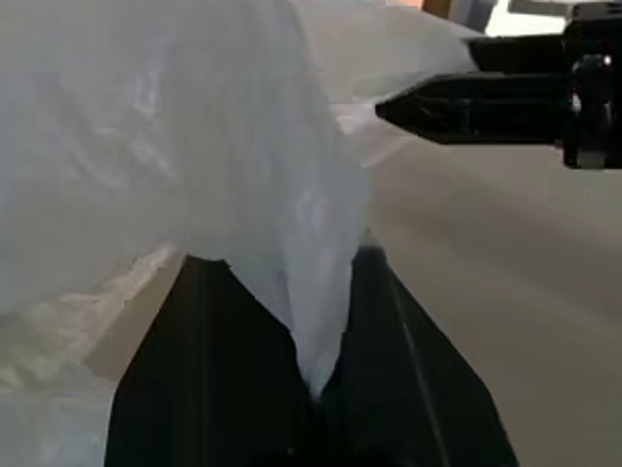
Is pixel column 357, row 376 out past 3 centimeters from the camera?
Yes.
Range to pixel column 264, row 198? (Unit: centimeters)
Seen from the camera, pixel column 264, row 198 lies at a depth of 7.5 centimeters.
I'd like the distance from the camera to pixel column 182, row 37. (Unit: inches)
In this image, the depth of pixel column 182, row 37 is roughly 3.3 inches.
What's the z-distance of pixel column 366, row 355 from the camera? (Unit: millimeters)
The distance from the camera to pixel column 366, row 355 is 69 millimeters.
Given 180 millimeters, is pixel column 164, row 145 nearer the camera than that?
Yes.
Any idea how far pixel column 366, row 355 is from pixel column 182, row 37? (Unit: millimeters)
Pixel column 366, row 355 and pixel column 182, row 37 sit about 38 millimeters from each other.
